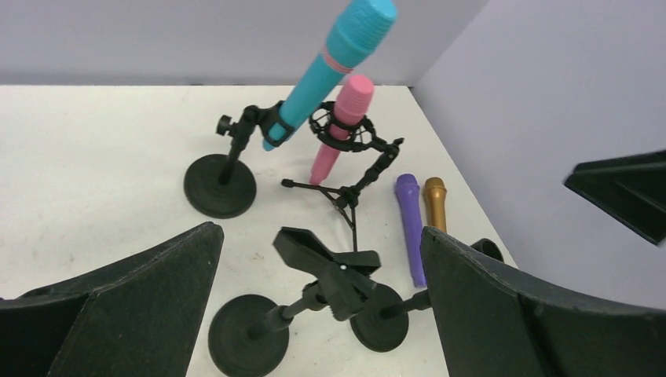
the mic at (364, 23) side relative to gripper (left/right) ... Right
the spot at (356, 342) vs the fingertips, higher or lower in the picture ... Lower
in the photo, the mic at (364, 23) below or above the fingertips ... Above
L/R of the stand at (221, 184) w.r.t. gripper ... Left
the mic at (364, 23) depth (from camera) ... 28 centimeters
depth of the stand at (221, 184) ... 54 centimeters
